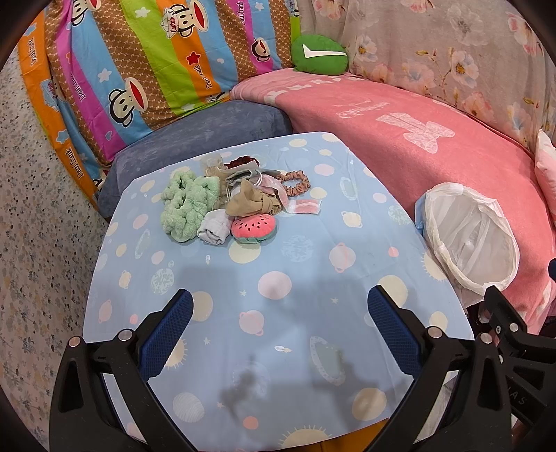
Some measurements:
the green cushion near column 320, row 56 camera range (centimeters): 96.9
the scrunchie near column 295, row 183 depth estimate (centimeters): 44.6
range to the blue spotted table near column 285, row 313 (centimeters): 27.3
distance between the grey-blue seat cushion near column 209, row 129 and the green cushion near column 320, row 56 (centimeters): 85.0
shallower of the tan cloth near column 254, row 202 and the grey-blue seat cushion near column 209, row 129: tan cloth
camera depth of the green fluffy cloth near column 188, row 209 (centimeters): 35.0
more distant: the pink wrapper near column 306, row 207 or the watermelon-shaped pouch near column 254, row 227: pink wrapper
